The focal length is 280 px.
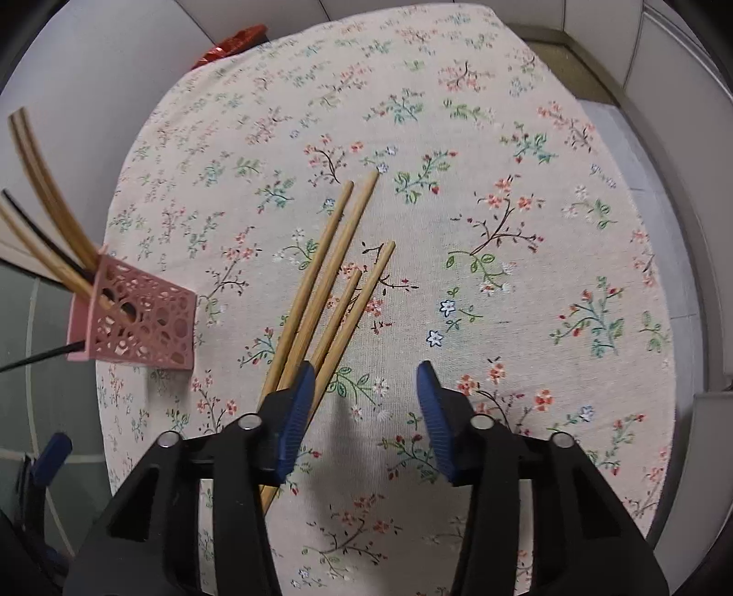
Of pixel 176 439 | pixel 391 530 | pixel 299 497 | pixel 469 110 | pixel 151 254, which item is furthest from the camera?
pixel 151 254

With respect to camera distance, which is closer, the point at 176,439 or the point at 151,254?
the point at 176,439

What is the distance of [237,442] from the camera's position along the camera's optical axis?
6.7 centimetres

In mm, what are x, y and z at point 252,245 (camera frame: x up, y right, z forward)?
(41, -87, 202)

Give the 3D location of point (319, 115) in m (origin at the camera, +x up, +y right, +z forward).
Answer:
(0.168, -0.043, 0.217)

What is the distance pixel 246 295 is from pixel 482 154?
194mm

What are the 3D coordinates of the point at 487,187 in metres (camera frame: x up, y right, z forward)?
(0.071, 0.076, 0.157)

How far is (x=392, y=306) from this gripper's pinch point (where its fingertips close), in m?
0.05

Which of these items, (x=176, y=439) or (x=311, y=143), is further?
(x=311, y=143)

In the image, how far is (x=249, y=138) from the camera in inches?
9.40

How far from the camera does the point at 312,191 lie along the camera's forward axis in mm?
196

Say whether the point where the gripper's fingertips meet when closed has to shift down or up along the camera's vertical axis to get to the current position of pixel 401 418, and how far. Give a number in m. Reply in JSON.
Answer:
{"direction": "down", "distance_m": 0.027}

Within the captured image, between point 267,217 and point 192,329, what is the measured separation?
11.1cm

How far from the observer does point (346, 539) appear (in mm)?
128

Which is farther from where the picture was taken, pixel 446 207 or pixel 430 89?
pixel 430 89

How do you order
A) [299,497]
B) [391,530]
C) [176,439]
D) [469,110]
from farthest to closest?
[469,110], [299,497], [391,530], [176,439]

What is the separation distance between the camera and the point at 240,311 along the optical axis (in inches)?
7.50

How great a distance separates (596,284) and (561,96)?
0.17 meters

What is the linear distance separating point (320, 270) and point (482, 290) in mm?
99

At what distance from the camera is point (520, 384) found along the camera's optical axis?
0.412 ft

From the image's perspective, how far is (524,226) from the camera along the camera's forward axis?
144 mm

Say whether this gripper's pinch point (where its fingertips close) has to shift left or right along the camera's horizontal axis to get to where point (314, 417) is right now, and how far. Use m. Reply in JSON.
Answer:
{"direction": "left", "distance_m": 0.032}

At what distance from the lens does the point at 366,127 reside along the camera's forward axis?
7.74 inches

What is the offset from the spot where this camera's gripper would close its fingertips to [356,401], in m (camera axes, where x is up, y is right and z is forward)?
(-0.020, -0.007, 0.021)

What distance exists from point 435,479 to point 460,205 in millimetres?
159

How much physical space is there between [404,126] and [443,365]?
174mm

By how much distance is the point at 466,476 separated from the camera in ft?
0.21
